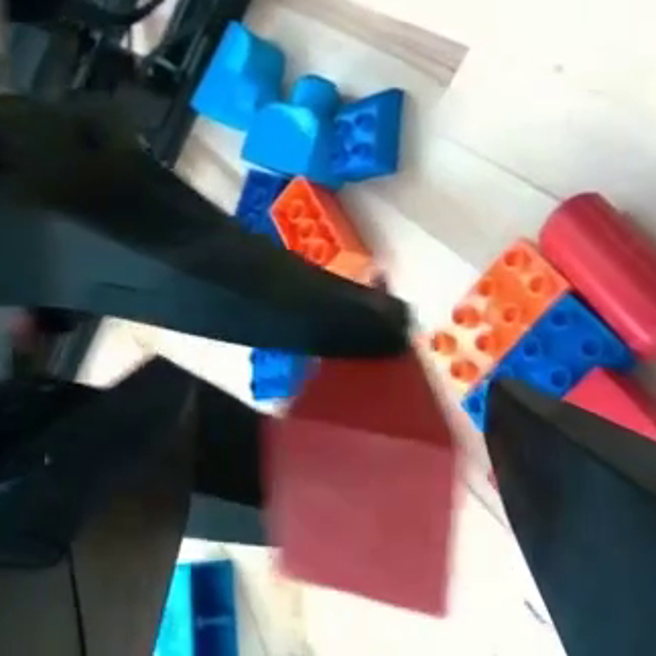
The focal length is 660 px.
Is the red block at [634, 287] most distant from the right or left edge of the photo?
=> Left.
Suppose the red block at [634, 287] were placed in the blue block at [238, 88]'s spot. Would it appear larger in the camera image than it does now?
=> No.
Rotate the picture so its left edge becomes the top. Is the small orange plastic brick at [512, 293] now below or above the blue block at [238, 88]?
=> Below.
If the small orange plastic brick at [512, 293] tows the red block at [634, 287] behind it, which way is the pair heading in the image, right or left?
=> Left.
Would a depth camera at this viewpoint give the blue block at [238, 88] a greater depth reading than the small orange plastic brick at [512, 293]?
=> Yes.
